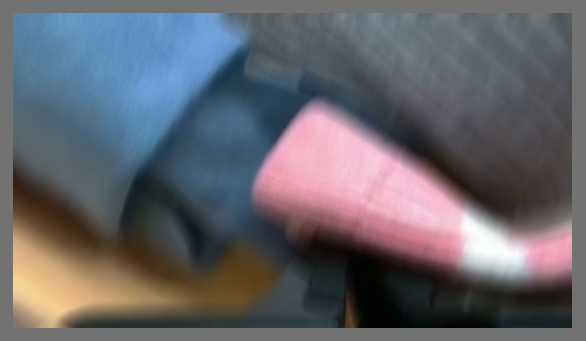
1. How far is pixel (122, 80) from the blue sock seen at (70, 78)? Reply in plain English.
It comes to 9 mm.
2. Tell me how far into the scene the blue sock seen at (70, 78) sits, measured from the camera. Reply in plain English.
74 mm from the camera.
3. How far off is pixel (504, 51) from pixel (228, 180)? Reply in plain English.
Around 69 mm, point to point.
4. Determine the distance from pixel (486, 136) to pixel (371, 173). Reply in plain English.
I'd say 36 mm.
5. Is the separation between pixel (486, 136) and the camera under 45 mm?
no
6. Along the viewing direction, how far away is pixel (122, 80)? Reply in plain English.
77 mm, roughly.
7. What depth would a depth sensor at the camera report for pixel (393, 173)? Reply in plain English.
That's 80 mm.
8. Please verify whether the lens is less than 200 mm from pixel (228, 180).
yes
